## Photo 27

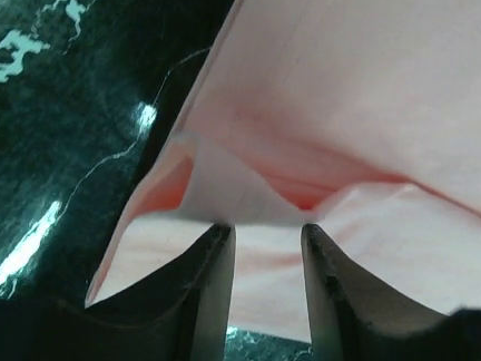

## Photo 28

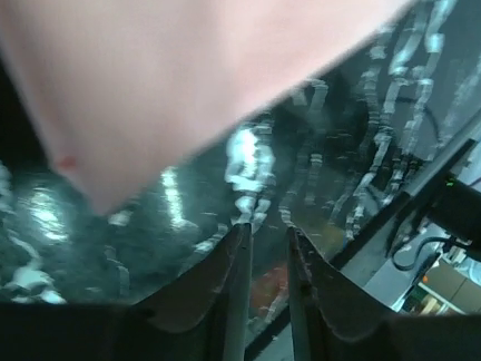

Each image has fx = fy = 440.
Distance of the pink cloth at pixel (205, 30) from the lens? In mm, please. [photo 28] ~114mm
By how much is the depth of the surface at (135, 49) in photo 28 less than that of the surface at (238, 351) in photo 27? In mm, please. 156mm
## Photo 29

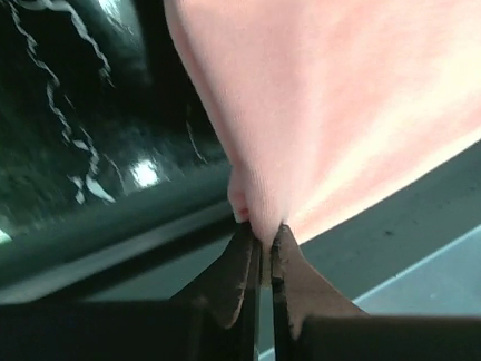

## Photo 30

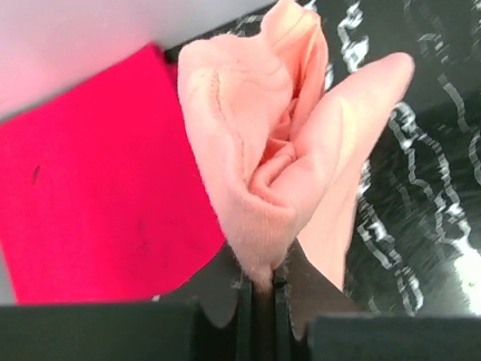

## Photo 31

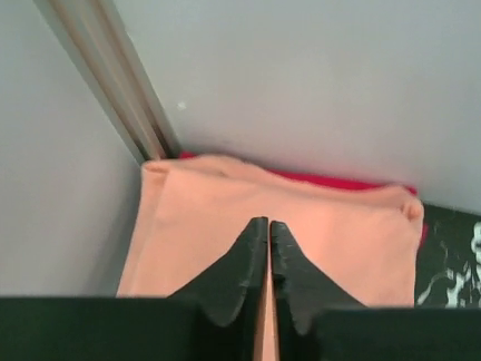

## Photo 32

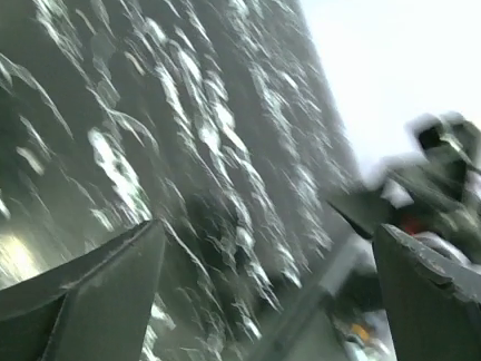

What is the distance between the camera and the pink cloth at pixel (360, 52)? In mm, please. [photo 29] ~151mm
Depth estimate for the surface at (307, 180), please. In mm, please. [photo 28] ~242mm
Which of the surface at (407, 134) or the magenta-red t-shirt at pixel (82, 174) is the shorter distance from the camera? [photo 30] the surface at (407, 134)
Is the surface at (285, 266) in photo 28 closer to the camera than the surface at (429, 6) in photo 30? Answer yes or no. yes
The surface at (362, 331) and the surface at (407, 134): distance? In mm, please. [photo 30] ~369mm
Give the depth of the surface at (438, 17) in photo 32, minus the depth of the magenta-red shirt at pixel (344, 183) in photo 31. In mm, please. 346mm
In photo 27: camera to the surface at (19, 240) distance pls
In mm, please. ~184mm
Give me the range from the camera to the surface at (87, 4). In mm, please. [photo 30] ~345mm
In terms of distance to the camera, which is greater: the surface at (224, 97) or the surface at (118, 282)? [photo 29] the surface at (118, 282)
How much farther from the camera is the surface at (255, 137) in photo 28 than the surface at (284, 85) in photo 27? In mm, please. 30mm
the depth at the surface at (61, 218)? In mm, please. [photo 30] ~433mm
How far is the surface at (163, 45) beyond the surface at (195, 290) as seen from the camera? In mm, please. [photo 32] ~55mm
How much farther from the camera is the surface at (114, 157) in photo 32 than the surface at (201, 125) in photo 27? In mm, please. 155mm
